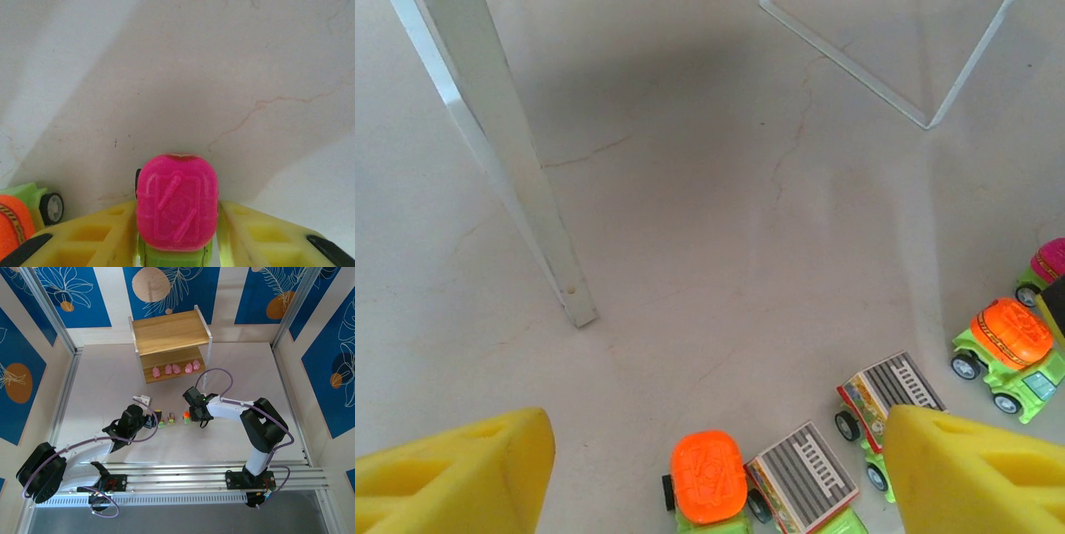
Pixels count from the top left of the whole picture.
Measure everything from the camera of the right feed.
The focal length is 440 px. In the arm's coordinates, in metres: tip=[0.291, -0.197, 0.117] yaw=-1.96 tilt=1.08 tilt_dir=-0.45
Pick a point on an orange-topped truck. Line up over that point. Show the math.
Orange-topped truck: at (710, 478)
Spot straight below the gripper: (698, 484)
Offset right in the image ≈ 0.005 m
Offset up in the image ≈ 0.002 m
Image right, in the arm's axes = (cos(yaw), sin(yaw)) = (cos(-1.96), sin(-1.96)) = (-0.379, -0.925)
Image up, in the arm's axes = (-sin(yaw), cos(yaw)) = (0.925, -0.379)
Move = offset right · image right + offset up · image up = 0.005 · (-0.379, -0.925) + 0.002 · (0.925, -0.379) = (0.000, -0.005) m
Goal = tip + move = (0.291, -0.197) + (0.000, -0.005) = (0.291, -0.202) m
Length of the move = √(0.000² + (-0.005)²) = 0.005 m
Lined up already (within 0.02 m)? 0.005 < 0.02, so yes
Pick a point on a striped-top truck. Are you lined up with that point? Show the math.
Striped-top truck: at (804, 478)
Spot straight below the gripper: (698, 484)
Offset right in the image ≈ 0.037 m
Offset up in the image ≈ 0.001 m
Image right, in the arm's axes = (cos(yaw), sin(yaw)) = (cos(-1.96), sin(-1.96)) = (-0.379, -0.925)
Image up, in the arm's axes = (-sin(yaw), cos(yaw)) = (0.925, -0.379)
Move = offset right · image right + offset up · image up = 0.037 · (-0.379, -0.925) + 0.001 · (0.925, -0.379) = (-0.013, -0.035) m
Goal = tip + move = (0.291, -0.197) + (-0.013, -0.035) = (0.278, -0.232) m
Length of the move = √((-0.013)² + (-0.035)²) = 0.037 m
Lined up (within 0.02 m)? 0.037 ≥ 0.02, so no
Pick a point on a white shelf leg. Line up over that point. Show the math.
White shelf leg: at (511, 167)
Spot straight below the gripper: (698, 484)
Offset right in the image ≈ -0.060 m
Offset up in the image ≈ 0.072 m
Image right, in the arm's axes = (cos(yaw), sin(yaw)) = (cos(-1.96), sin(-1.96)) = (-0.379, -0.925)
Image up, in the arm's axes = (-sin(yaw), cos(yaw)) = (0.925, -0.379)
Move = offset right · image right + offset up · image up = -0.060 · (-0.379, -0.925) + 0.072 · (0.925, -0.379) = (0.089, 0.028) m
Goal = tip + move = (0.291, -0.197) + (0.089, 0.028) = (0.380, -0.169) m
Length of the move = √(0.089² + 0.028²) = 0.093 m
Lined up already (within 0.02 m)? 0.093 ≥ 0.02, so no
